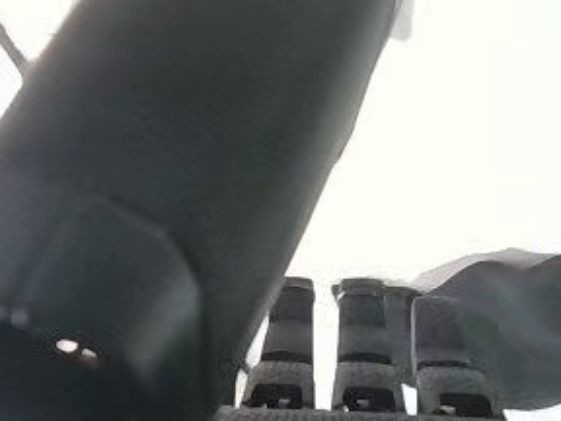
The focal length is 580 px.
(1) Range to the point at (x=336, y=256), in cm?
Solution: roughly 66.0 centimeters
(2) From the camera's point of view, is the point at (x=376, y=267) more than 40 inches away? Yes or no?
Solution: no
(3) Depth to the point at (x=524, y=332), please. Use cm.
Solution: roughly 47.7 centimeters
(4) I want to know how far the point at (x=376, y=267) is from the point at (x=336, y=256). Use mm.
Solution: roughly 61 millimeters
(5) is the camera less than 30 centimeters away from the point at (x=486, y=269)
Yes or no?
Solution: no
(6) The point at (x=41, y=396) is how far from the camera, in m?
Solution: roughly 0.046 meters
